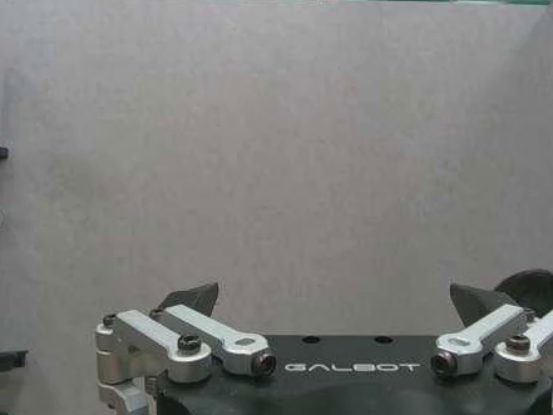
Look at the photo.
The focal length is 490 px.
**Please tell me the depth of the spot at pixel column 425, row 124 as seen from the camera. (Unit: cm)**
155.2 centimetres

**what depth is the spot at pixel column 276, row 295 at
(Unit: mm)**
1431 millimetres

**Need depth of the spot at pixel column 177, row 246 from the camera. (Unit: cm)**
143.7 centimetres

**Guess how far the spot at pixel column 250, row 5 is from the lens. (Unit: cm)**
151.2 centimetres

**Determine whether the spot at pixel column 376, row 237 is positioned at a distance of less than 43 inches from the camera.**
no

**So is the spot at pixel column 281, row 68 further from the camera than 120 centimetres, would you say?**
yes

